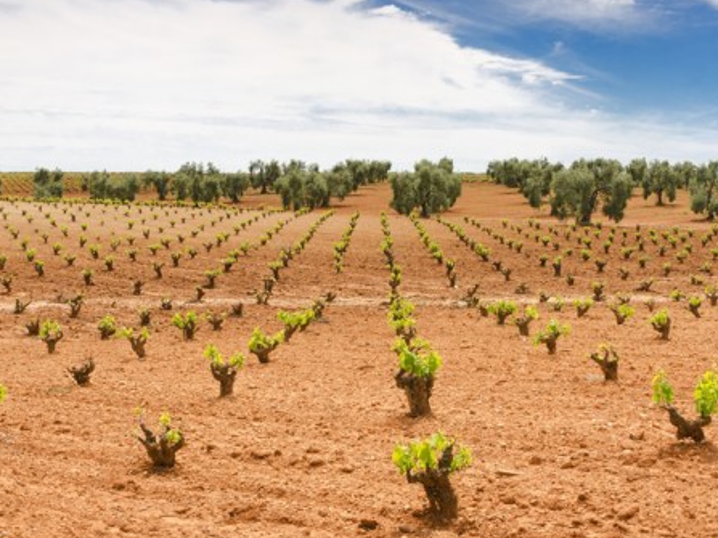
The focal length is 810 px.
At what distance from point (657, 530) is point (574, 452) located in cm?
302

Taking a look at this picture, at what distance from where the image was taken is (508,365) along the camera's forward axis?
19789 millimetres

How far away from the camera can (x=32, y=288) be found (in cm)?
4178

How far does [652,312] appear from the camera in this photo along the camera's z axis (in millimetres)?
30341

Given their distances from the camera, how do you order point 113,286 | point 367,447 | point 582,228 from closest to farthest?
point 367,447 → point 113,286 → point 582,228

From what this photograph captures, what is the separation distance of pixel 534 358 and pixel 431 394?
225 inches

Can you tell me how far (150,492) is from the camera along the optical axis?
1093 centimetres

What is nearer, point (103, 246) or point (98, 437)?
point (98, 437)

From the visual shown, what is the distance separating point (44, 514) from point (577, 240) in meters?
60.4

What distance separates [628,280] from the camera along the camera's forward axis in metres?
47.5

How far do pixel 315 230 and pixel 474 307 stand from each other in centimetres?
3905

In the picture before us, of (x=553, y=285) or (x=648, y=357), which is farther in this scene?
(x=553, y=285)

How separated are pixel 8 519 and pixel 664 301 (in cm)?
3448

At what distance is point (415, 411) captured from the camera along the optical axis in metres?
14.4

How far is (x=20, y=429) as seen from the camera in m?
14.3

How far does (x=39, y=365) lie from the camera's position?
22.3 meters

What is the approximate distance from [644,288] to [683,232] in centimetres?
3343

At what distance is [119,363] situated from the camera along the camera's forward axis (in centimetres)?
2246

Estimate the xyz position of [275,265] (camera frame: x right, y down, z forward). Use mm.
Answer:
(-4667, -166, 45927)

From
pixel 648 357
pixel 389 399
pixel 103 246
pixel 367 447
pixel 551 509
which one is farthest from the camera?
pixel 103 246

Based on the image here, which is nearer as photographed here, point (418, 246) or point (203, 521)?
point (203, 521)

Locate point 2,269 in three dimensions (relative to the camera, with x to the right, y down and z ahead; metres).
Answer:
(-19.86, 0.03, 46.46)

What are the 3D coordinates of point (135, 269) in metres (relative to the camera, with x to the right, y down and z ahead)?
(-13.06, 0.02, 48.36)
